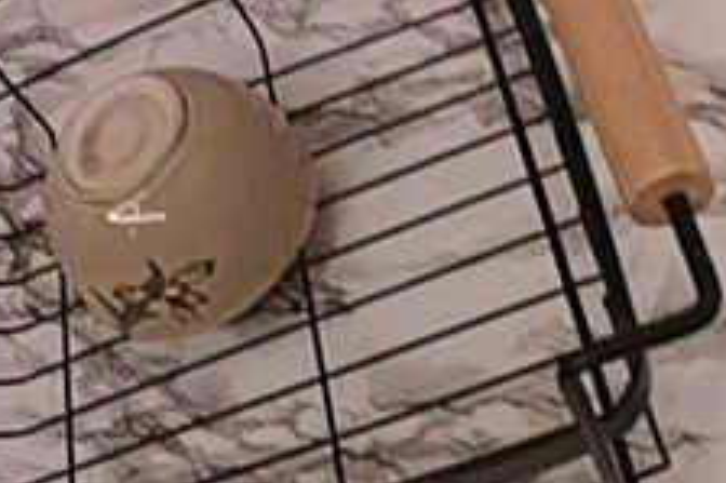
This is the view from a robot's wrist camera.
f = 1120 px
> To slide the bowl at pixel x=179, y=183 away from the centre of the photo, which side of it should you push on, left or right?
Right
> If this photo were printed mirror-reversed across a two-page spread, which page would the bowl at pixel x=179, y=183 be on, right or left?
Right
